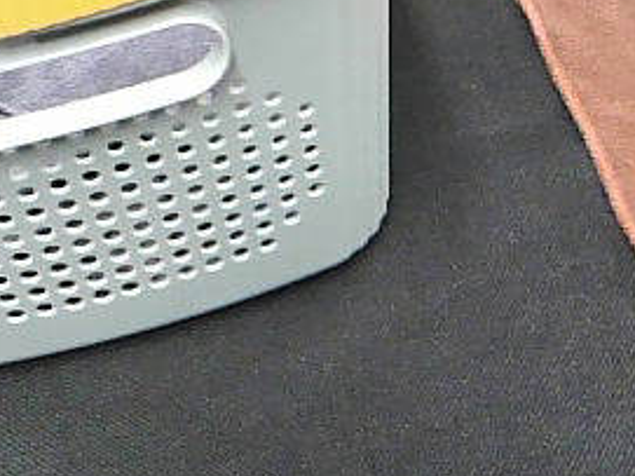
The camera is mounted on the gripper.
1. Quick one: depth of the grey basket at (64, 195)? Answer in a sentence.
By my estimate, the grey basket at (64, 195) is 36.4 cm from the camera.
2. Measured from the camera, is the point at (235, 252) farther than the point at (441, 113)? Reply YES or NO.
NO
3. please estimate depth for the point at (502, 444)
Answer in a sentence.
Looking through the camera, the point at (502, 444) is about 40.2 cm away.
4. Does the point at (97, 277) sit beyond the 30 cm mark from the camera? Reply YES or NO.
YES
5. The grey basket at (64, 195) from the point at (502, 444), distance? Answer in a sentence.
The segment joining the grey basket at (64, 195) and the point at (502, 444) has a length of 17.1 cm.
